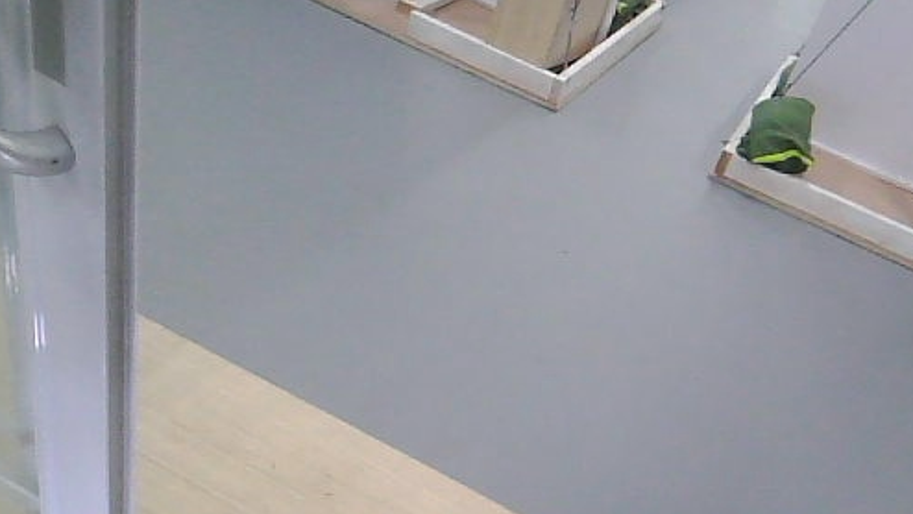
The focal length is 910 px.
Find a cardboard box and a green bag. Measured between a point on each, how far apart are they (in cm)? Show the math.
Cardboard box: pixel (551, 12), depth ~ 275.1 cm
Green bag: pixel (784, 130), depth ~ 271.2 cm
Offset across the image ~ 77.8 cm
Depth offset = 275.1 - 271.2 = 3.9 cm
Straight-line distance = sqrt(offset across the image**2 + depth offset**2) = sqrt(77.8**2 + 3.9**2) = 77.9 cm
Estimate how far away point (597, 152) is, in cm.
267.0
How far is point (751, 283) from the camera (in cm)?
233.7
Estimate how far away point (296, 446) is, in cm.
147.7
